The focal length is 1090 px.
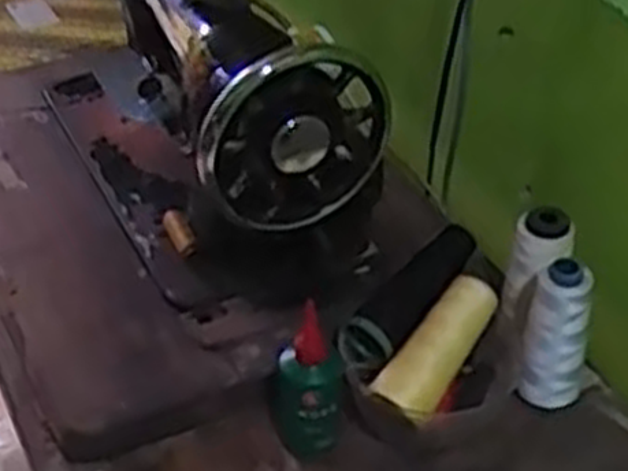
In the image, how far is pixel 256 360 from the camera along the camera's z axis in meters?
0.788

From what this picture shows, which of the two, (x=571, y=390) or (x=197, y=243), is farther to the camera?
(x=197, y=243)

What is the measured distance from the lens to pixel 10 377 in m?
0.792

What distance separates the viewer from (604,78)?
2.611ft

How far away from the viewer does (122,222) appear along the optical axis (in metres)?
0.916

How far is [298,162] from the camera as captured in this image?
75.3 centimetres

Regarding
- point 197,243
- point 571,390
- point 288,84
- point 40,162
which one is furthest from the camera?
point 40,162

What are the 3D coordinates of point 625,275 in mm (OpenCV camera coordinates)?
(242, 31, 853)

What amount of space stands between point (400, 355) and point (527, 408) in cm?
10.1

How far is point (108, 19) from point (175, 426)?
59.7 centimetres

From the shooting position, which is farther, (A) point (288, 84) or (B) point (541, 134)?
(B) point (541, 134)

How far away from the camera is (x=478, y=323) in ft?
2.502

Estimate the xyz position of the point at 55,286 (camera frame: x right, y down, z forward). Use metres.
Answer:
(-0.200, 0.040, 0.843)

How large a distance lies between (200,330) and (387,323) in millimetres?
144

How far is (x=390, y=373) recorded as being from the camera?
2.417 feet

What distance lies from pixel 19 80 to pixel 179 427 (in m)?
0.516

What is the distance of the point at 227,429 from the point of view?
75.7 centimetres

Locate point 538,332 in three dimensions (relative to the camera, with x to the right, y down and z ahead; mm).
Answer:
(150, 65, 739)

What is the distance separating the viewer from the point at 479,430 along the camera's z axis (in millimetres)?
742

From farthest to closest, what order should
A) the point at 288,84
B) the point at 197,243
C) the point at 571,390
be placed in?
the point at 197,243
the point at 571,390
the point at 288,84

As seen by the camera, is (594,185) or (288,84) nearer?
(288,84)

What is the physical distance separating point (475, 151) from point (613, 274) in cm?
16.4

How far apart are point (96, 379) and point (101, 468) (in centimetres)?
6.6
